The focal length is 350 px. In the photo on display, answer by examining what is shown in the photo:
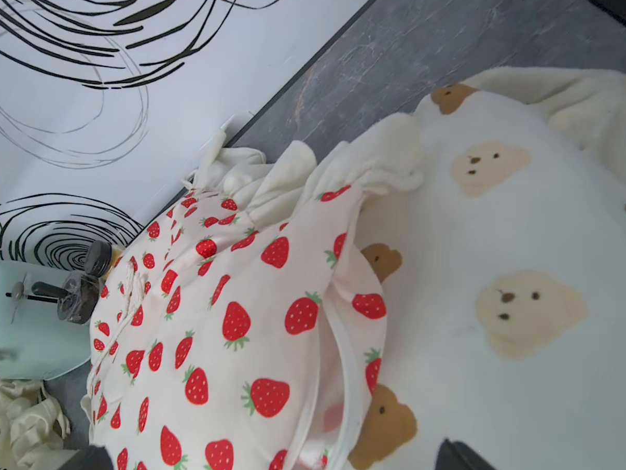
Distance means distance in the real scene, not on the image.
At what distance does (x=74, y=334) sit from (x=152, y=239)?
0.812ft

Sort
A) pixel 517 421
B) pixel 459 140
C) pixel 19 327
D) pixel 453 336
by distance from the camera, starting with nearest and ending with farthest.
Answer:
pixel 517 421, pixel 453 336, pixel 459 140, pixel 19 327

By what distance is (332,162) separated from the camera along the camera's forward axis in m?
0.21

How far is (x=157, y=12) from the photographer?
393 millimetres

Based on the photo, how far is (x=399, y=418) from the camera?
16.5 cm

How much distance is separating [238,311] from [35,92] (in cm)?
43.7

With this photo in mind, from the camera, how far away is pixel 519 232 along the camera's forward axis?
0.603ft

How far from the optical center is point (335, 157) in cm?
21.0

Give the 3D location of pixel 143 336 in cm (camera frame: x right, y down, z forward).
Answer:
(-12.5, 6.9, 23.9)

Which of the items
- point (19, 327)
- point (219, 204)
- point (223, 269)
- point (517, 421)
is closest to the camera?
point (517, 421)

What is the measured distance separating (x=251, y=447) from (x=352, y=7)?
469 millimetres

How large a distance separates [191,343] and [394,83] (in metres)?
0.31

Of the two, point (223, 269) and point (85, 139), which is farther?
point (85, 139)

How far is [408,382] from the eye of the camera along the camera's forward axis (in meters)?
0.17

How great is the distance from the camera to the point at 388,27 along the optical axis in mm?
407

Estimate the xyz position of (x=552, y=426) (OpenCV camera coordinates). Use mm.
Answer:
(90, 68, 139)

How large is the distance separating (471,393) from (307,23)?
436mm

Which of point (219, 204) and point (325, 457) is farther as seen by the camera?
point (219, 204)

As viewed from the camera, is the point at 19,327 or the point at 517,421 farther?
the point at 19,327

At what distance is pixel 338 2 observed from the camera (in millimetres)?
449

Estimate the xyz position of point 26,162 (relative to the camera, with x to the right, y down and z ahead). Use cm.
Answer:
(-41.1, -9.7, 46.4)

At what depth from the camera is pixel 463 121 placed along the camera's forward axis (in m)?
0.24
